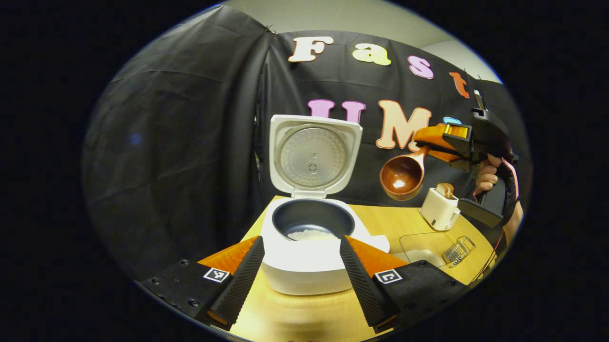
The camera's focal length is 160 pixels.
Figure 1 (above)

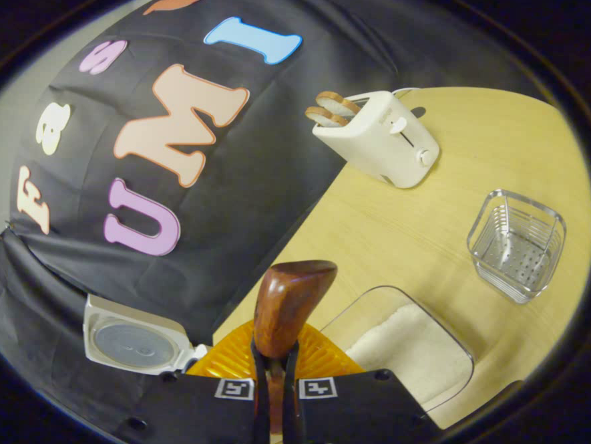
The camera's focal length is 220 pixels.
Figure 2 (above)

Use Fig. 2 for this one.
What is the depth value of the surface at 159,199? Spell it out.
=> Five hundred thirty-nine millimetres.
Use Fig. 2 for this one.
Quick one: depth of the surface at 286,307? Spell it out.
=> Seventy-eight millimetres.
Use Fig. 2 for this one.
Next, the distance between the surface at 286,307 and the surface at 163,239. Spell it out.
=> Six hundred fifty-one millimetres.
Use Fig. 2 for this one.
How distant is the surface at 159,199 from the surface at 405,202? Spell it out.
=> Six hundred thirty-four millimetres.
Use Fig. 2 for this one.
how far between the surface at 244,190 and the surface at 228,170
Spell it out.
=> Eighty millimetres.
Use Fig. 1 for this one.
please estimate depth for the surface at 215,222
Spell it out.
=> Five hundred fifty millimetres.
